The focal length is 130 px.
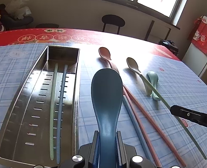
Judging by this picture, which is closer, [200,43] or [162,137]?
[162,137]

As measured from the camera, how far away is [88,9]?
115.7 centimetres

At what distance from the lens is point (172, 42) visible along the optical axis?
134.9cm

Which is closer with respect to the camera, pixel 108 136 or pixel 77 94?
pixel 108 136

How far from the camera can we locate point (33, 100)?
202mm

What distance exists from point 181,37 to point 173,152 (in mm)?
2070

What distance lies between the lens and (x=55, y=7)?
103.1 centimetres

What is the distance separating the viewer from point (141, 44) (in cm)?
64.6

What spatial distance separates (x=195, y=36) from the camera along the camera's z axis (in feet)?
4.98

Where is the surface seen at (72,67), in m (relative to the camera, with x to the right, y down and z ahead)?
(-0.074, -0.041, 0.307)

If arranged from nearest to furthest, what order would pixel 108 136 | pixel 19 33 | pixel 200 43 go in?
pixel 108 136
pixel 19 33
pixel 200 43

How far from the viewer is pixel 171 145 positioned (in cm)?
18.8

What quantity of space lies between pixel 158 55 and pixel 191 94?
0.28 meters

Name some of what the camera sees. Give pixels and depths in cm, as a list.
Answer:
- steel tray [24, 108]: 17.7 cm
- stool [112, 23]: 125.2 cm
- green chopstick [52, 104]: 20.5 cm
- dark blue spoon [107, 98]: 13.7 cm

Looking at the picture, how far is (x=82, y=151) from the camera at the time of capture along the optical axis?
0.280ft

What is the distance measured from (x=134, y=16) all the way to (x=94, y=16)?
0.47 meters

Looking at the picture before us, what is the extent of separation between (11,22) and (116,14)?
1042mm

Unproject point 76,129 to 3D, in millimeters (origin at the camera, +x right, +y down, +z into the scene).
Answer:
(-32, 51, 138)
